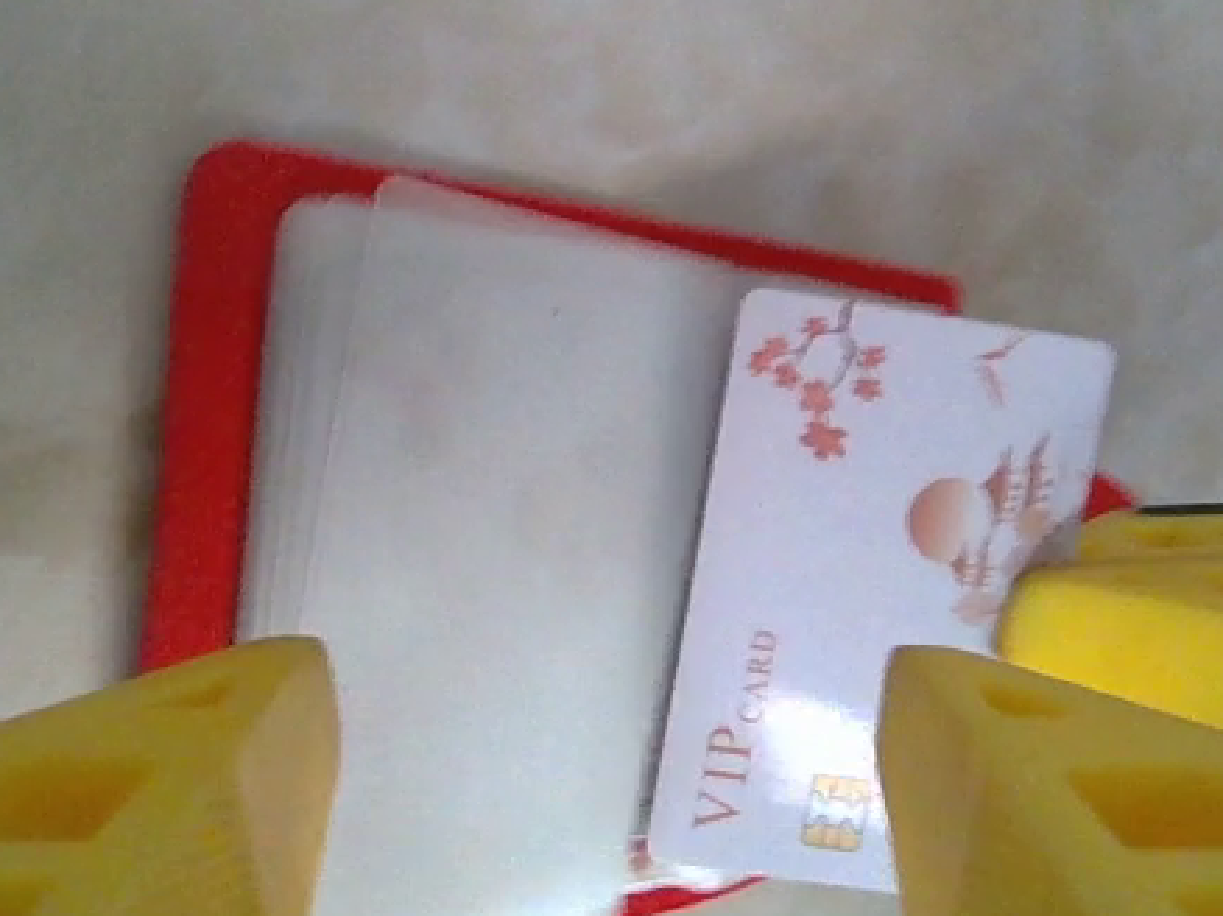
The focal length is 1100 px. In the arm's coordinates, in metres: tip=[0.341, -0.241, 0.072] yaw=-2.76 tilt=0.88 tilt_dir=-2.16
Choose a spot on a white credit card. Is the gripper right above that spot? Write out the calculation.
White credit card: at (897, 568)
Where the gripper would land: (344, 598)
Offset right in the picture ~ 0.073 m
Offset up in the picture ~ -0.004 m
Picture right, in the arm's axes = (cos(yaw), sin(yaw)) = (cos(-2.76), sin(-2.76)) = (-0.928, -0.372)
Picture up, in the arm's axes = (-sin(yaw), cos(yaw)) = (0.372, -0.928)
Move = offset right * picture right + offset up * picture up = 0.073 * (-0.928, -0.372) + (-0.004) * (0.372, -0.928) = (-0.069, -0.023) m
New position = tip + move = (0.341, -0.241) + (-0.069, -0.023) = (0.272, -0.264) m
Length of the move = sqrt((-0.069)**2 + (-0.023)**2) = 0.073 m
Lined up (within 0.02 m)? 0.073 >= 0.02, so no
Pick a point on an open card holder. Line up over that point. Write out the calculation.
Open card holder: at (221, 428)
Where the gripper would land: (344, 598)
Offset right in the picture ~ -0.012 m
Offset up in the picture ~ 0.020 m
Picture right, in the arm's axes = (cos(yaw), sin(yaw)) = (cos(-2.76), sin(-2.76)) = (-0.928, -0.372)
Picture up, in the arm's axes = (-sin(yaw), cos(yaw)) = (0.372, -0.928)
Move = offset right * picture right + offset up * picture up = -0.012 * (-0.928, -0.372) + 0.020 * (0.372, -0.928) = (0.019, -0.014) m
New position = tip + move = (0.341, -0.241) + (0.019, -0.014) = (0.360, -0.255) m
Length of the move = sqrt(0.019**2 + (-0.014)**2) = 0.024 m
Lined up before moving (within 0.02 m)? 0.024 >= 0.02, so no
